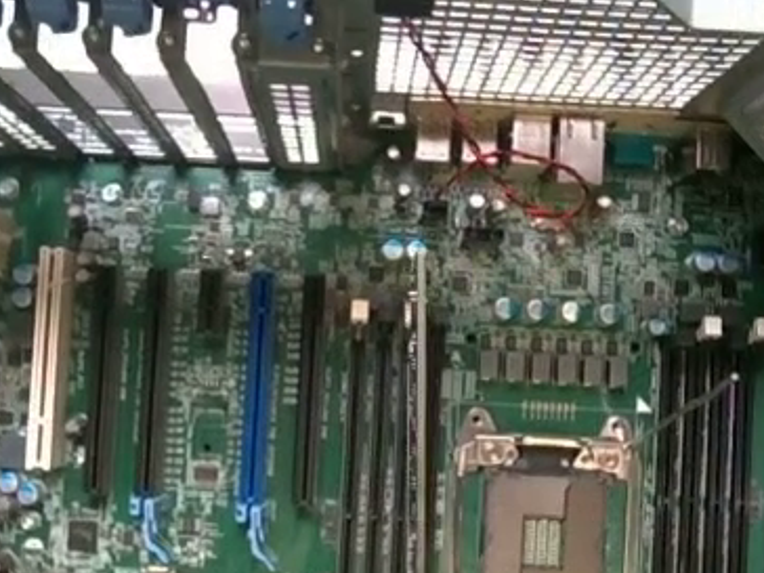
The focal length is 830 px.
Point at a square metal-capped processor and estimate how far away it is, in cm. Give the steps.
Pixel: (544, 540)
Opposite edges: (483, 542), (602, 547)
Span in the image = sqrt((602 - 483)^2 + (547 - 542)^2) = 119 px
Actual span: about 4.8 cm
Depth = focal length * actual span / span in the image = 830 * 4.8 / 119 = 33.5 cm
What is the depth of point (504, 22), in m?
0.236
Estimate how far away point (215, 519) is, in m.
0.329
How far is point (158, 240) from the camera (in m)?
0.333
